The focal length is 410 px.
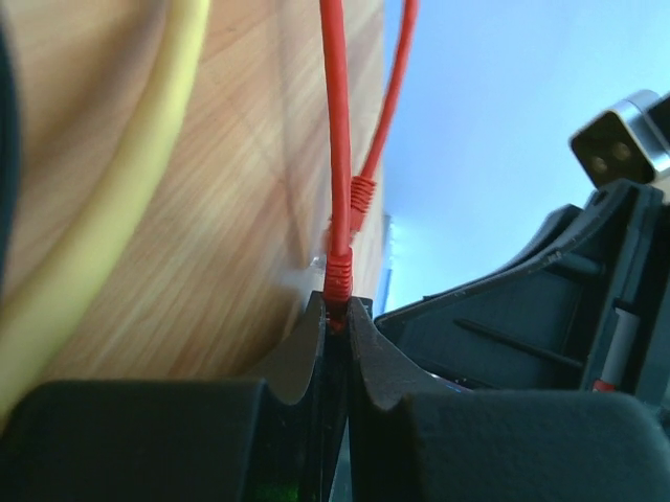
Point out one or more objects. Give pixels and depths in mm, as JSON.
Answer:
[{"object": "red plug", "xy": [337, 276], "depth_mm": 139}]

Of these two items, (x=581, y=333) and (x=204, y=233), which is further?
(x=581, y=333)

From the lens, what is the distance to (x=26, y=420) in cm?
3.2

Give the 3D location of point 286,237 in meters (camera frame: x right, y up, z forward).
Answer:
(-0.019, 0.005, 0.139)

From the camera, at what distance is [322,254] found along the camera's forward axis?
0.602 feet

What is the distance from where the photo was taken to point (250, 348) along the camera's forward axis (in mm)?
117

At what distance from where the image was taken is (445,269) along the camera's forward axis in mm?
573

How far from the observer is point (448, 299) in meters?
0.17

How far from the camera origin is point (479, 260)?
0.55 metres

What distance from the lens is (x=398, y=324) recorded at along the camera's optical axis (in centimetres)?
16.8

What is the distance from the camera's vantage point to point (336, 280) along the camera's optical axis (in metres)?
0.14

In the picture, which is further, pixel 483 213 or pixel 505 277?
pixel 483 213

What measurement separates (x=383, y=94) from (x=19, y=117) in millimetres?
317

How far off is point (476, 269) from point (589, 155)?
14.17 inches

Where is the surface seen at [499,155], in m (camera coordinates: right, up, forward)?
(0.168, 0.105, 0.432)

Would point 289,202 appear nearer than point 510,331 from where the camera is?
Yes

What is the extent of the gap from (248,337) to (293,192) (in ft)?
0.17

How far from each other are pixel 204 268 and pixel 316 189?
8.9 cm
